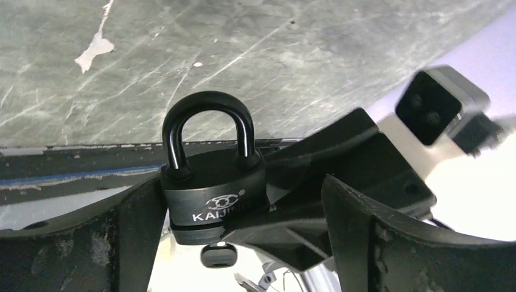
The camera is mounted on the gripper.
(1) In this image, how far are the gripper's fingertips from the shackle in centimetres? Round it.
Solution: 6 centimeters
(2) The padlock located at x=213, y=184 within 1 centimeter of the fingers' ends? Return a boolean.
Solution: false
